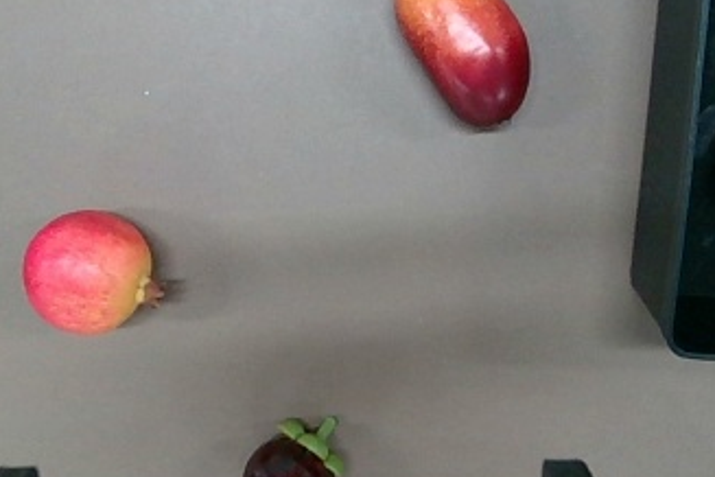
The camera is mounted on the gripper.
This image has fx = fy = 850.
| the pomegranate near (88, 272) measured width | 0.079 m |
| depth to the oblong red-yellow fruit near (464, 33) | 0.495 m |
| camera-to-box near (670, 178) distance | 0.487 m |
